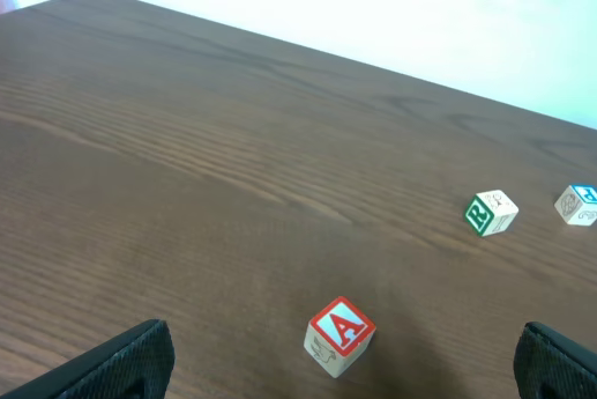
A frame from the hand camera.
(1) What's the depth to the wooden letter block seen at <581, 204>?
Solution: 36.4 centimetres
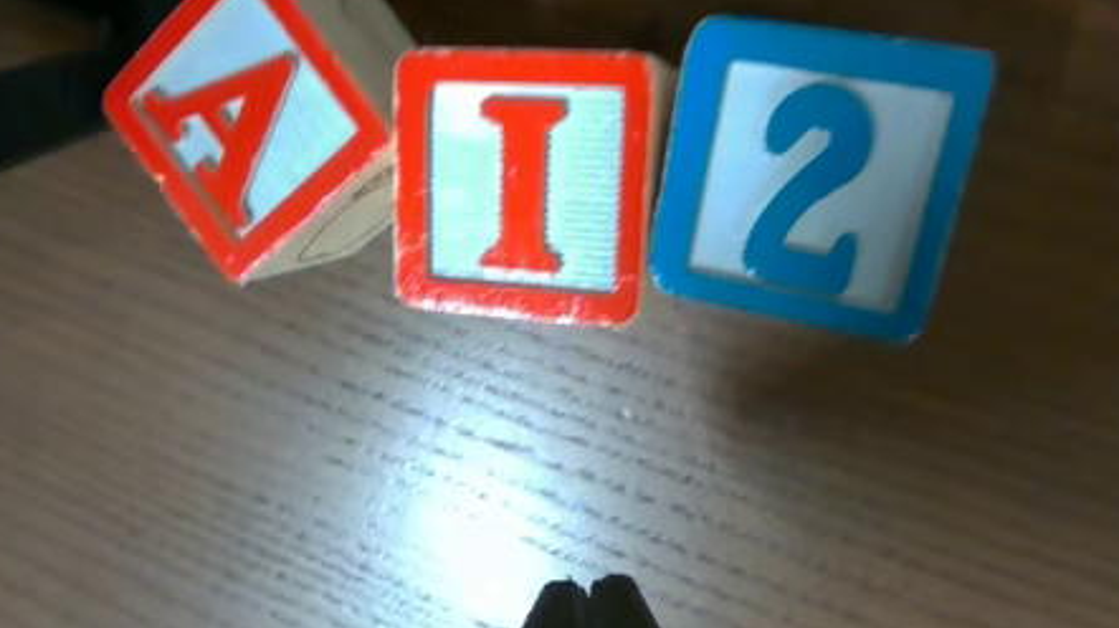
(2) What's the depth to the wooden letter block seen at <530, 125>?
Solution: 9.0 centimetres
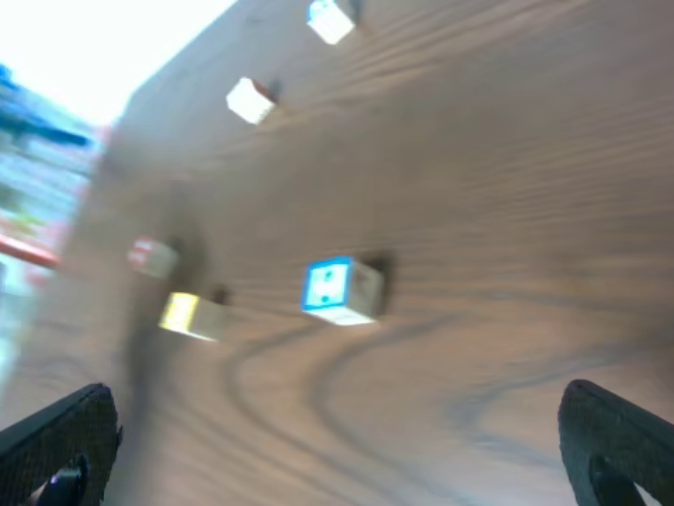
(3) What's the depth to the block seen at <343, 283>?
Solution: 24.9 centimetres
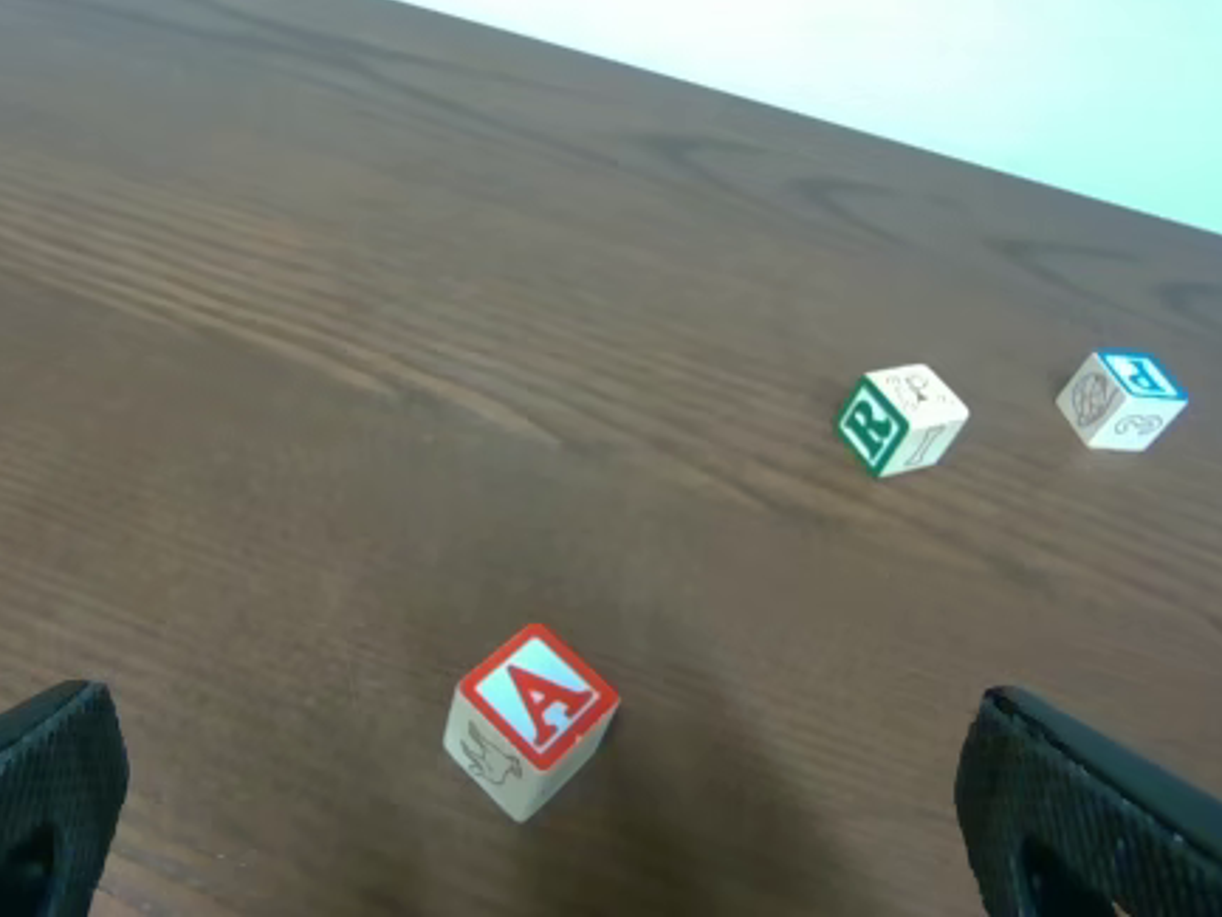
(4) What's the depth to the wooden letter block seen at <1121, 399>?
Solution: 36.4 centimetres
